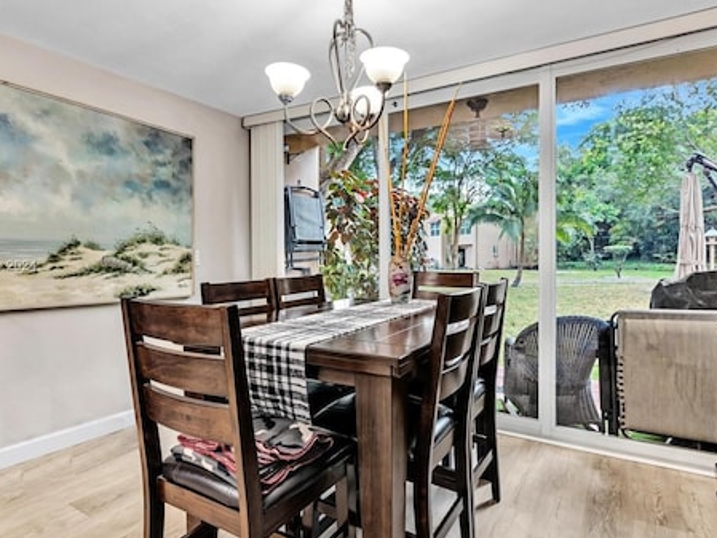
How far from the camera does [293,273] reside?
419 centimetres

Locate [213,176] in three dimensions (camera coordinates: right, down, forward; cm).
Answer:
(-120, -76, 395)

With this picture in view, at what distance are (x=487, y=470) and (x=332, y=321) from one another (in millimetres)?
1018

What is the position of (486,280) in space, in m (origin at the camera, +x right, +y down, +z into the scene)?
(0.85, 0.07, 3.30)

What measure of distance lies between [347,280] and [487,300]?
2.22m

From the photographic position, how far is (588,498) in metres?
2.33

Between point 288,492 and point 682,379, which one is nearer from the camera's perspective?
point 288,492

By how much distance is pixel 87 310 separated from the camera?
121 inches

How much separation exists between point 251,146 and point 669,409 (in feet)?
11.8

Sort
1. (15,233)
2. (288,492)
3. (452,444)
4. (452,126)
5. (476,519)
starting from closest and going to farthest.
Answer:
1. (288,492)
2. (452,444)
3. (476,519)
4. (15,233)
5. (452,126)

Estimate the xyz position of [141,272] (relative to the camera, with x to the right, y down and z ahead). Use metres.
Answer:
(-1.52, 0.02, 3.35)

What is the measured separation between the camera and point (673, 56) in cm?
274

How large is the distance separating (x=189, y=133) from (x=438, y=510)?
123 inches

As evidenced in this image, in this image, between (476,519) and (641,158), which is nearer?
(476,519)

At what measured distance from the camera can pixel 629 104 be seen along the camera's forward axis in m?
2.87

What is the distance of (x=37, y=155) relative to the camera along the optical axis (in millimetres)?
2745

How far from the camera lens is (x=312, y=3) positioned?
2.38m

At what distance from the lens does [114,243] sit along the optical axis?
318 cm

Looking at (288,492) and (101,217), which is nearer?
(288,492)

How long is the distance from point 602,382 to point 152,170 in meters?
3.26

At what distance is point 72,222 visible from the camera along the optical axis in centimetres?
293

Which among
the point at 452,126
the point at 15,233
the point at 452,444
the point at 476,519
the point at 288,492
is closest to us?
the point at 288,492

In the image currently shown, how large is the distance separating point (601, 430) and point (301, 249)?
8.35 feet
